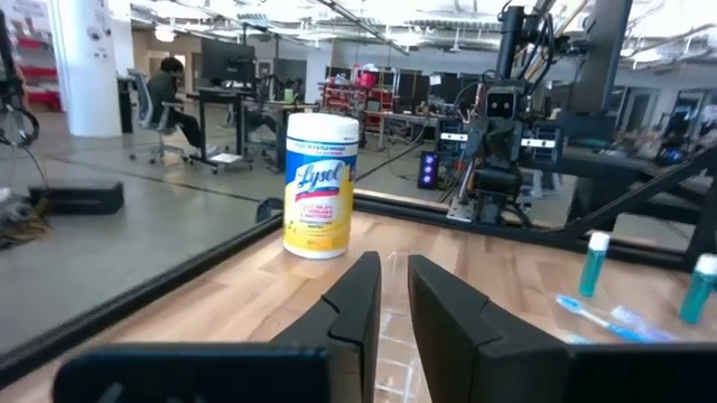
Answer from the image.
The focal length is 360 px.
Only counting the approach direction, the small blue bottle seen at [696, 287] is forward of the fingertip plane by 0.23 metres.
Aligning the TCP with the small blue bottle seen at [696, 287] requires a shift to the right.
